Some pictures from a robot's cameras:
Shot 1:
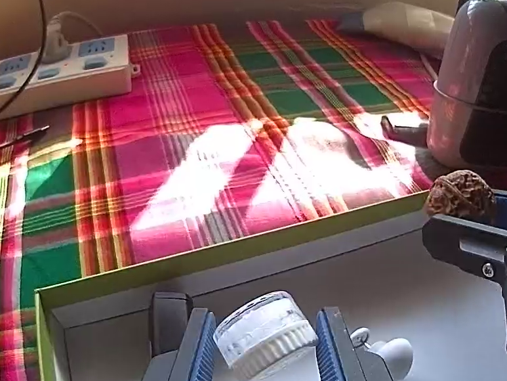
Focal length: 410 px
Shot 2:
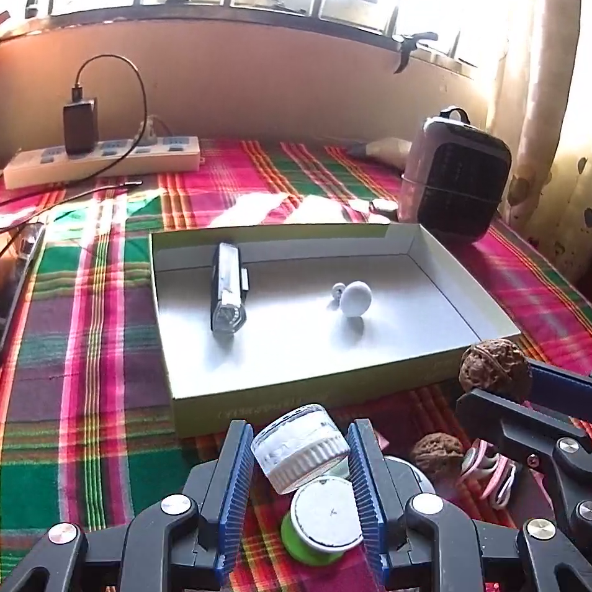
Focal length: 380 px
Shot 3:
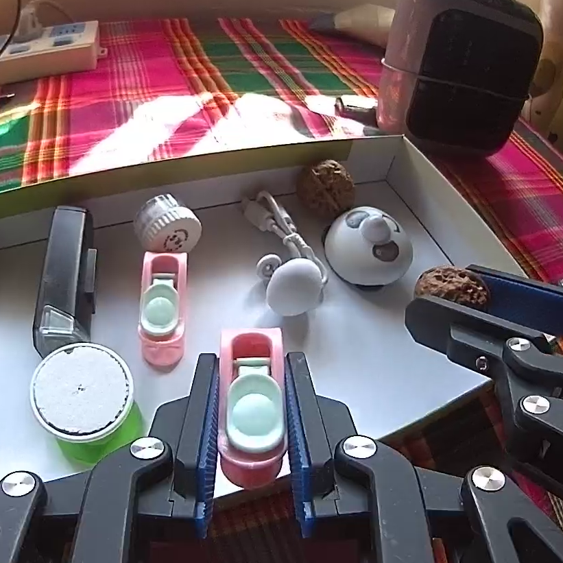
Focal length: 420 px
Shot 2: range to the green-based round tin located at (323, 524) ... 13.8cm
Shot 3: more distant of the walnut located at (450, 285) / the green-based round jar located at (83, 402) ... the walnut
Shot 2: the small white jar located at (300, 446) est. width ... 2.5cm
